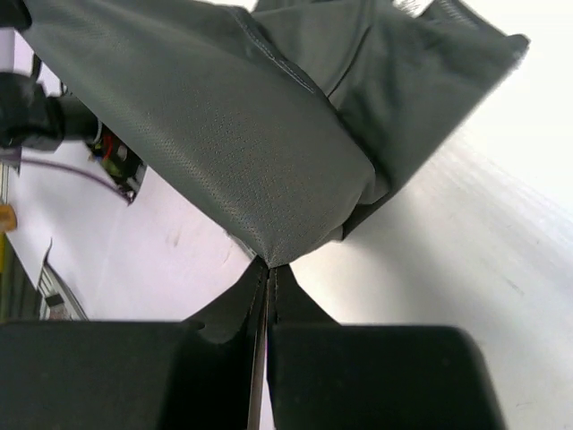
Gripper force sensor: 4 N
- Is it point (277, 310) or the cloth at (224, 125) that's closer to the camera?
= point (277, 310)
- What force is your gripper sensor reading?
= My gripper force sensor reads 4 N.
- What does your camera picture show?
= It shows my dark gripper at the bottom with its tips at a bunched, dark grey-green cloth over a pale surface.
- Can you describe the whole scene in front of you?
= A dark grey-green piece of fabric is held at the tips of my dark gripper, above a pale, smooth surface. Part of the fabric stretches up to the upper left, and a visible seam runs along it. On the left there is some blurry dark equipment with a cable, along with a few other items near the edge.
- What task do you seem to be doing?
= I seem to be handling a piece of fabric, perhaps to fold or spread it out.
